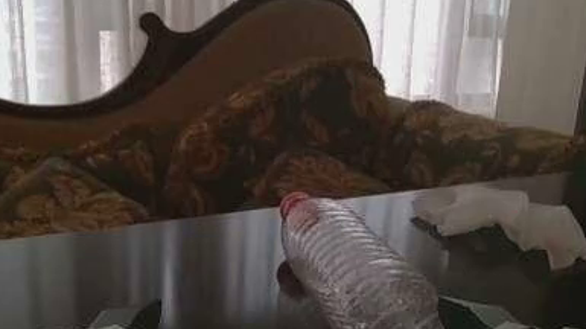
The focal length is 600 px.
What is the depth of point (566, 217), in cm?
54.3
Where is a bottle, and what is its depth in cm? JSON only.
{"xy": [378, 302], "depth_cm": 32.8}
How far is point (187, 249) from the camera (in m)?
0.498
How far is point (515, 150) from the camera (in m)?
1.449
